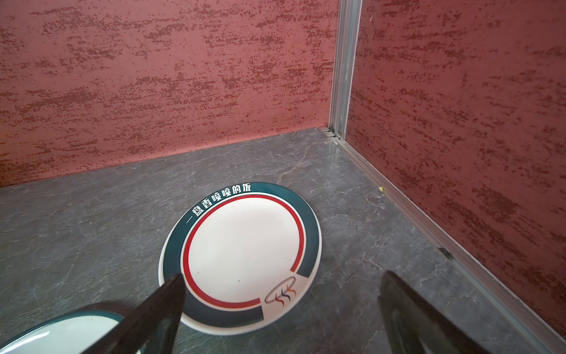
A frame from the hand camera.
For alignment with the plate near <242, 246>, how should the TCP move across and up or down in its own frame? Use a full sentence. The in-plane displacement from the gripper axis to the plate near <242, 246> amounts to 4.2 cm to the left and 9.6 cm down.
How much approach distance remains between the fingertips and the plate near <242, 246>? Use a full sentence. Counting only the direction the gripper points, the plate near <242, 246> is ahead of the jaw tips by 11.6 cm.
